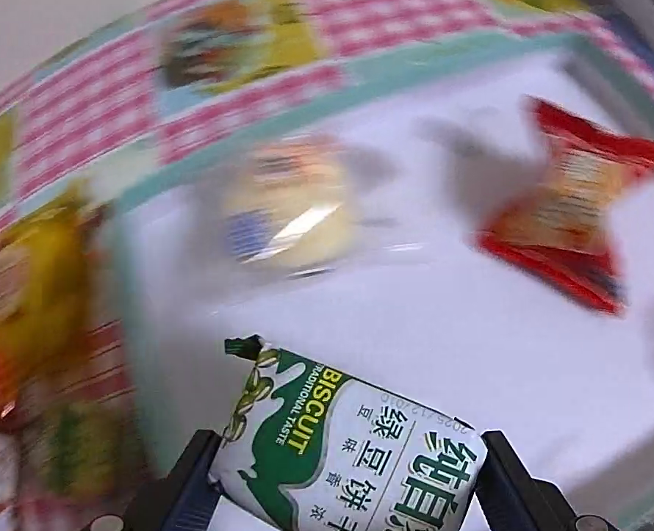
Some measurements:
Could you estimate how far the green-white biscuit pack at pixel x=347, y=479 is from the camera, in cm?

9.1 cm, roughly.

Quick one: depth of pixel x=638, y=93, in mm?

Estimated at 203 mm.

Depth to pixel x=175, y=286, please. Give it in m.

Around 0.220 m.

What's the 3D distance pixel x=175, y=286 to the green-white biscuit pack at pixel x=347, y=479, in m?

I get 0.156 m.

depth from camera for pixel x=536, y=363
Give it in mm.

Pixel x=536, y=363 sits about 175 mm away.

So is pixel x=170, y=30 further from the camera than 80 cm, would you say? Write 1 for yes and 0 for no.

0

